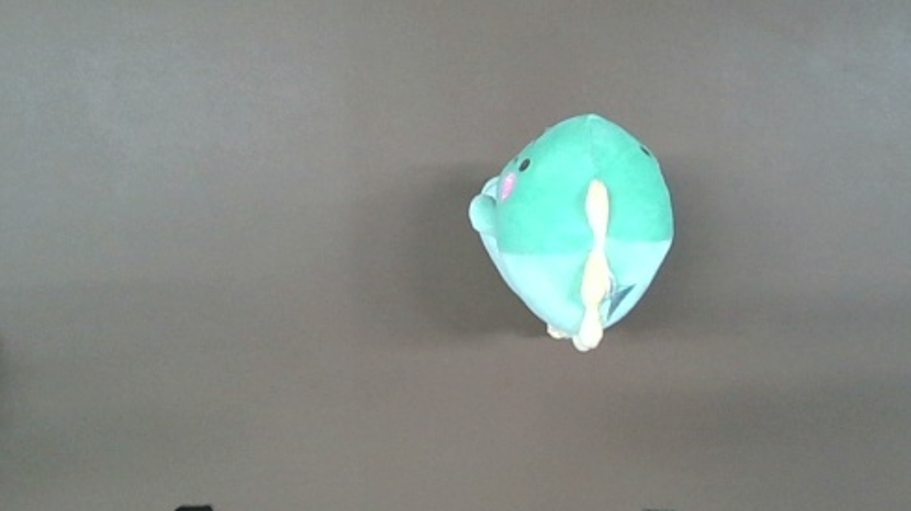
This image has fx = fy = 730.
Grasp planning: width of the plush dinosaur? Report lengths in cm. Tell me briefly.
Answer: 11.3 cm
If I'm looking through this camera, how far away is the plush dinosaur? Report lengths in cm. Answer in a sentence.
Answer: The plush dinosaur sits about 38.8 cm away.
